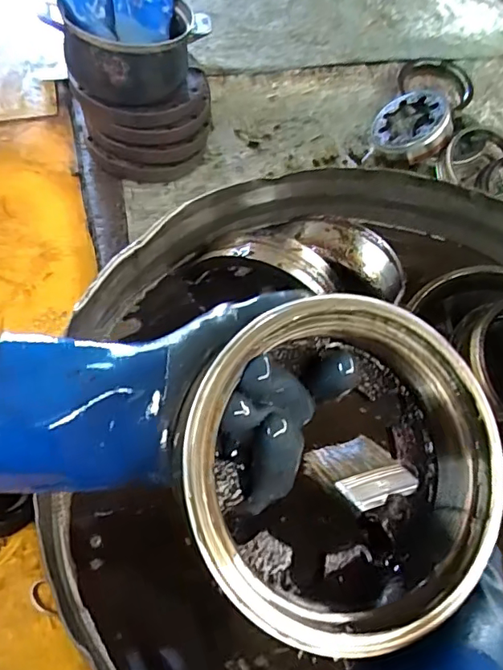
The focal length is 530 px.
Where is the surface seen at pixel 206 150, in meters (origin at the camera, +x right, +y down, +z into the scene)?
(-0.097, -0.392, 1.122)

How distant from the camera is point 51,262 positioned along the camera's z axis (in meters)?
0.99

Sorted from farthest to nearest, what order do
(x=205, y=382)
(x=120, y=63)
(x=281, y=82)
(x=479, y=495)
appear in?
(x=281, y=82) > (x=120, y=63) > (x=479, y=495) > (x=205, y=382)

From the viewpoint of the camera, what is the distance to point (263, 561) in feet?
0.89

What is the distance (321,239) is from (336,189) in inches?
3.07

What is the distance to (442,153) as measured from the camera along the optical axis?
3.489ft

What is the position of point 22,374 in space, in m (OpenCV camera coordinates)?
(-0.124, 0.022, 0.285)

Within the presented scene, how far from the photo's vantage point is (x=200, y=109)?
99.9cm

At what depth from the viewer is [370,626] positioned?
0.24m

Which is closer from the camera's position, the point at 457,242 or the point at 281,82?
the point at 457,242

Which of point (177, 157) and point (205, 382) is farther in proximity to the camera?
point (177, 157)

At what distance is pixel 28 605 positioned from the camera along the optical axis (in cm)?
70.6

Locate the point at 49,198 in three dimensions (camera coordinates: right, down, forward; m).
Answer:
(-0.404, -0.272, 1.053)

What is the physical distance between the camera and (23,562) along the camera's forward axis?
73.2cm

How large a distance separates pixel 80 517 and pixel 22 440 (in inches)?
11.31

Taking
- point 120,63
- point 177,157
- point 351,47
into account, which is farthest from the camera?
point 351,47

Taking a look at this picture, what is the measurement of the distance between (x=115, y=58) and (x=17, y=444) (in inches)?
29.80

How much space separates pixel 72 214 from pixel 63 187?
0.268 ft

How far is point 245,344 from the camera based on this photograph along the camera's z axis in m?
0.25

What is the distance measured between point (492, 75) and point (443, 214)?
870mm

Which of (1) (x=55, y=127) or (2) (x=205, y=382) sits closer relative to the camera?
(2) (x=205, y=382)

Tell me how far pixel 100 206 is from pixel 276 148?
0.41m

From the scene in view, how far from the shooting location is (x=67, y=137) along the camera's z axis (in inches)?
44.51
